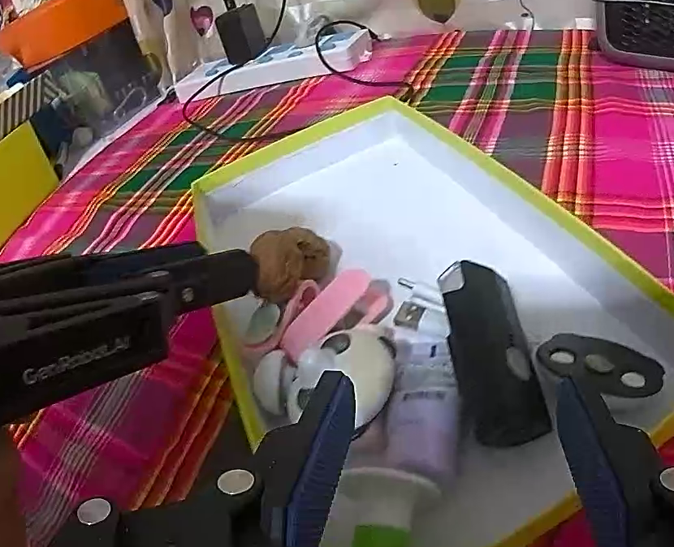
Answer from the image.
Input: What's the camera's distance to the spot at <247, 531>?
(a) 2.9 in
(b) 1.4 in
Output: a
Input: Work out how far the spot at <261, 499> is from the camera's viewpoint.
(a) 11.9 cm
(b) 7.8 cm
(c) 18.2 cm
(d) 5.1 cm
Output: b
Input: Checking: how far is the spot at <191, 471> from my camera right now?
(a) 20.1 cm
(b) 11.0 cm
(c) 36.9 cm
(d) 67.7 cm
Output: a
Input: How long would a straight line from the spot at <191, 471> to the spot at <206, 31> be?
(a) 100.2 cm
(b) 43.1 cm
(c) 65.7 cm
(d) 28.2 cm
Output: c
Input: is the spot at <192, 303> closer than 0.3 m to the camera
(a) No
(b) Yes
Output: b
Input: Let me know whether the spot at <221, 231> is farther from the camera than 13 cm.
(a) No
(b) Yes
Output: b
